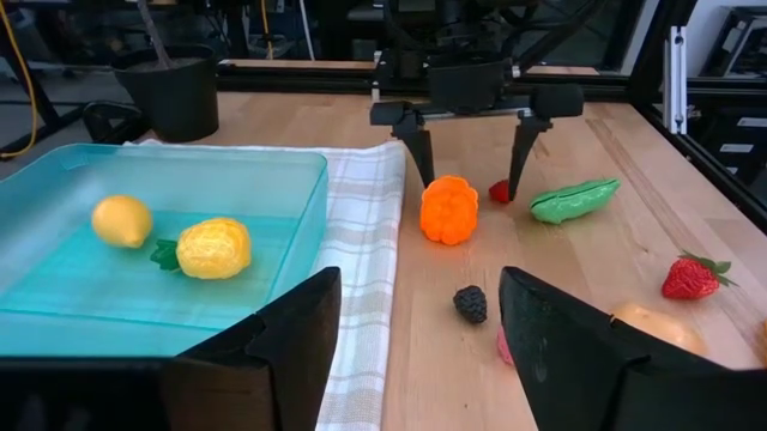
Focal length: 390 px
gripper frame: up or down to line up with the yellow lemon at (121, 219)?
down
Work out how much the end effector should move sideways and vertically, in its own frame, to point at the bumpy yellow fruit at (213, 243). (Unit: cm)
left 13.8 cm, down 5.8 cm
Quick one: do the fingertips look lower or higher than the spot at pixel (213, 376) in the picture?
higher
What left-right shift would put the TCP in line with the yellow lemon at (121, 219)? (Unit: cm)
left 23.0 cm
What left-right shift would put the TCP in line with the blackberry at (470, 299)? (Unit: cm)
right 4.8 cm
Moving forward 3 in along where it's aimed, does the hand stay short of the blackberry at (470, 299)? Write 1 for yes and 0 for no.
1
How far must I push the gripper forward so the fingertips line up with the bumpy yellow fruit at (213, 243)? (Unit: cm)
16.4 cm
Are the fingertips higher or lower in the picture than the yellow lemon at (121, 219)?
lower
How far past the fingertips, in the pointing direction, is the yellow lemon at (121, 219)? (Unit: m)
0.201 m
